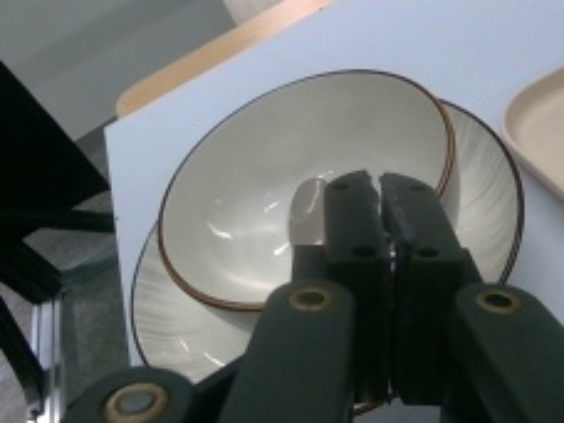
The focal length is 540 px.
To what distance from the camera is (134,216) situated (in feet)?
1.16

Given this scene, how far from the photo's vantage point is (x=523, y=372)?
0.06m

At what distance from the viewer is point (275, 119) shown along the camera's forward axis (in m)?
0.24

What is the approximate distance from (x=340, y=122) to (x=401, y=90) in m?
0.03

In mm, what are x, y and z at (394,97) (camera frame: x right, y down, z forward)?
(46, -46, 214)

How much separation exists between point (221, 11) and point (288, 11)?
1.40 metres

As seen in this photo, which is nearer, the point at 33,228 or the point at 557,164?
the point at 557,164

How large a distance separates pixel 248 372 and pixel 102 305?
140.0cm

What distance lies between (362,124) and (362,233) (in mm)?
142

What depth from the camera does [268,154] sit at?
24.3 centimetres

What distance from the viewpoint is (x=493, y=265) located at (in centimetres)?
19.4

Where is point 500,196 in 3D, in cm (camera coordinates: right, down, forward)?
(9.0, -0.6, 21.2)

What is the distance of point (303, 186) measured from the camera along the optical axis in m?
0.24

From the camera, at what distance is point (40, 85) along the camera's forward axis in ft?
5.78

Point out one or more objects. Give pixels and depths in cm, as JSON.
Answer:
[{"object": "bowl", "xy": [270, 184], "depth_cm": 24.1}, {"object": "plate", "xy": [483, 184], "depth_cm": 22.7}]

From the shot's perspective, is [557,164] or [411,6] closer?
[557,164]

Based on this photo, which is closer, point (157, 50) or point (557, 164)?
point (557, 164)

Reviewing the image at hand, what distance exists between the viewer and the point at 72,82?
1.79 meters
